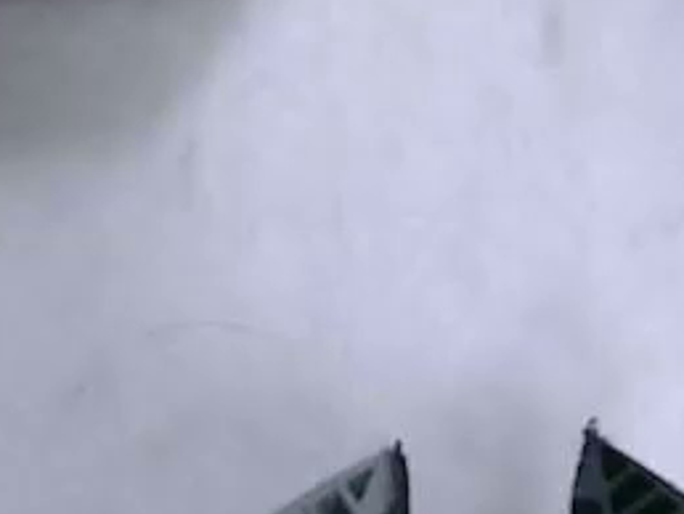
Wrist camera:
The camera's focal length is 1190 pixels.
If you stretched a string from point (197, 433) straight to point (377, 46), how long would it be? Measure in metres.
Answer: About 0.058 m apart.
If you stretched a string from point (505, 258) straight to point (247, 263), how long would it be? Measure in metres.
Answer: About 0.036 m apart.
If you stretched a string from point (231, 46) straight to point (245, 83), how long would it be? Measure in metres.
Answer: About 0.006 m apart.
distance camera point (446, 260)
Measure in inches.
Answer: It's roughly 6.2 in from the lens.
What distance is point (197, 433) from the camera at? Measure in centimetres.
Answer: Looks like 16.6 cm.
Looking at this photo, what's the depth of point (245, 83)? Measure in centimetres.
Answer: Point (245, 83) sits about 17.1 cm away.
